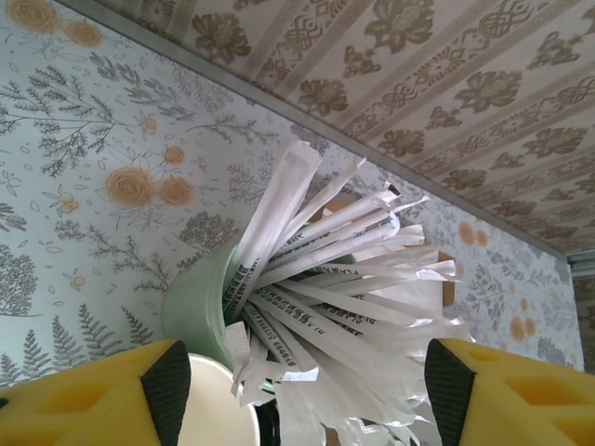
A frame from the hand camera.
Question: Which way, up or down in the image, would the sticks seen at (x=335, y=279) have to slide to end up at the black lid seen at (x=268, y=430)? Format: JSON
Answer: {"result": "down"}

Question: To come in line with the gripper, should the black lid seen at (x=268, y=430) be moved right or left in this photo? Format: JSON
Answer: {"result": "right"}

Question: Is the sticks seen at (x=335, y=279) currently to the right of your hand? Format: JSON
Answer: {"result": true}

